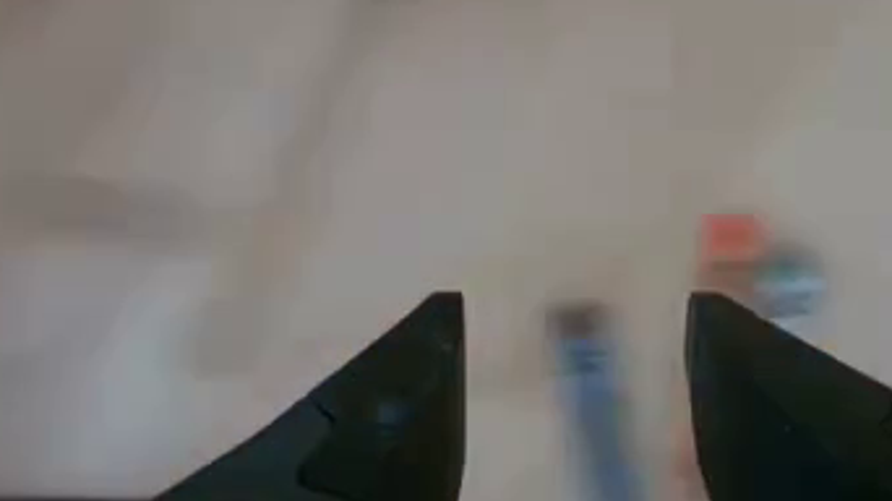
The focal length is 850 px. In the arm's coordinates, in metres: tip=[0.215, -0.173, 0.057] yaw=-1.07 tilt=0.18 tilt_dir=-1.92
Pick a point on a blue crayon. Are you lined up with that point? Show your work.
Blue crayon: at (588, 431)
Where the gripper would land: (517, 122)
Error right in the picture ≈ 0.019 m
Error up in the picture ≈ -0.089 m
Picture right, in the arm's axes = (cos(yaw), sin(yaw)) = (cos(-1.07), sin(-1.07)) = (0.480, -0.877)
Picture up, in the arm's axes = (-sin(yaw), cos(yaw)) = (0.877, 0.480)
Move = error right · picture right + error up · picture up = 0.019 · (0.480, -0.877) + (-0.089) · (0.877, 0.480) = (-0.069, -0.059) m
Goal = tip + move = (0.215, -0.173) + (-0.069, -0.059) = (0.146, -0.232) m
Distance to move = √((-0.069)² + (-0.059)²) = 0.091 m
Lined up (within 0.02 m)? 0.091 ≥ 0.02, so no
